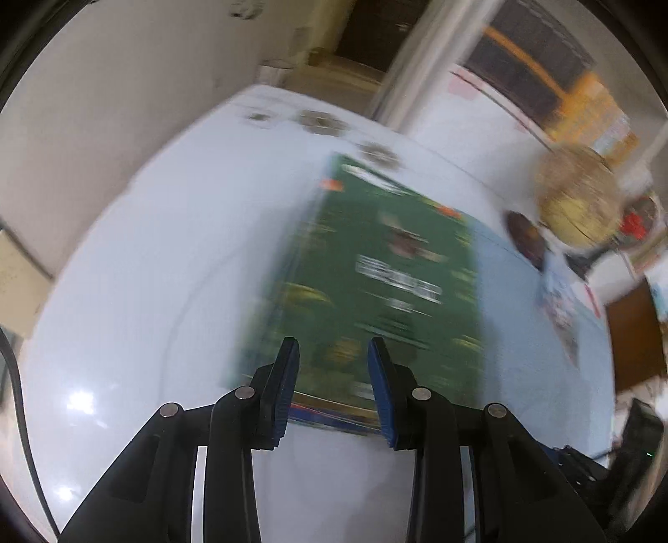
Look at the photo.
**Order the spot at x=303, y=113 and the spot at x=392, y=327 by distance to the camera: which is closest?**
spot at x=392, y=327

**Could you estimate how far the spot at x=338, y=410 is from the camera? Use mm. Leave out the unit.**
144

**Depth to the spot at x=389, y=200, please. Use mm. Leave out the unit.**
231

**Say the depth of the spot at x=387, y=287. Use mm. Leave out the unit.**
190

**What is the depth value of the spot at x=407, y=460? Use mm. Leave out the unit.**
169

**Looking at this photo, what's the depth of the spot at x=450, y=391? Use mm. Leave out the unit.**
170

